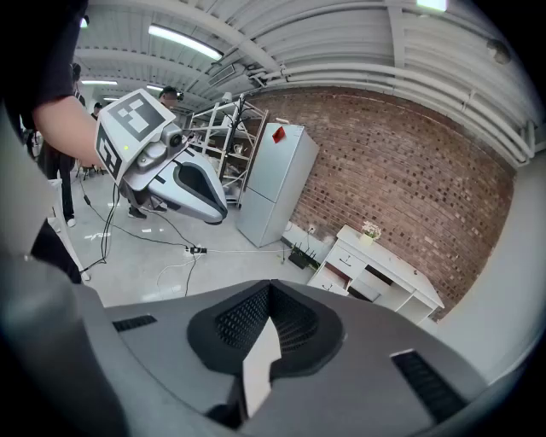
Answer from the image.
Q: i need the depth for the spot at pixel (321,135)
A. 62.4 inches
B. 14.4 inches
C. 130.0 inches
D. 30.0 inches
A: A
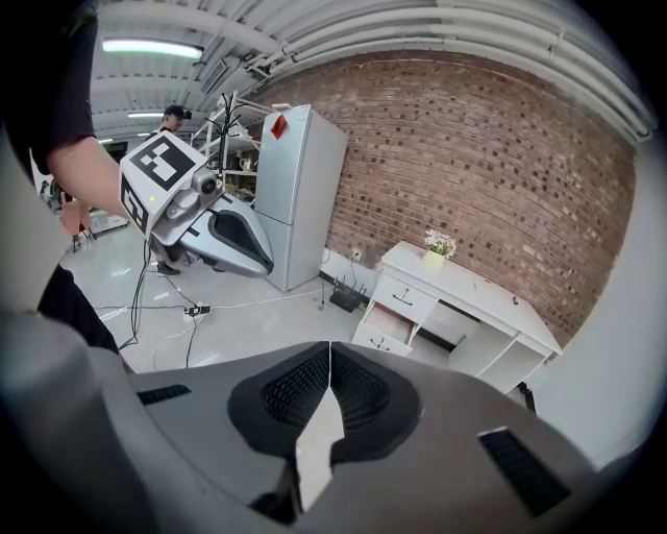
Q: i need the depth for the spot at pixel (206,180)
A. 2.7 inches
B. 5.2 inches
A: B
